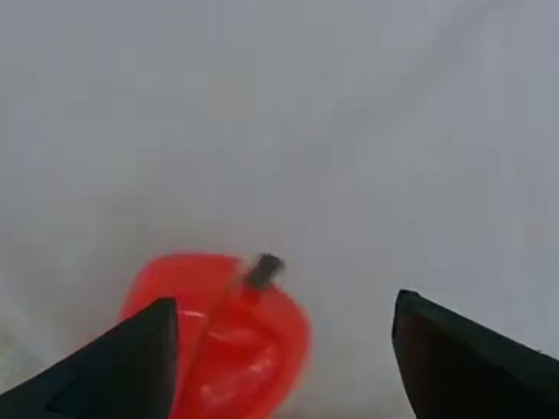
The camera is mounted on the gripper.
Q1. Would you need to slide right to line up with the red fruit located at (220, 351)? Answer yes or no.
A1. no

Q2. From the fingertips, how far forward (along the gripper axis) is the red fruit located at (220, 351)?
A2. approx. 2.6 cm

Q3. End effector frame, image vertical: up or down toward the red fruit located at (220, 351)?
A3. down

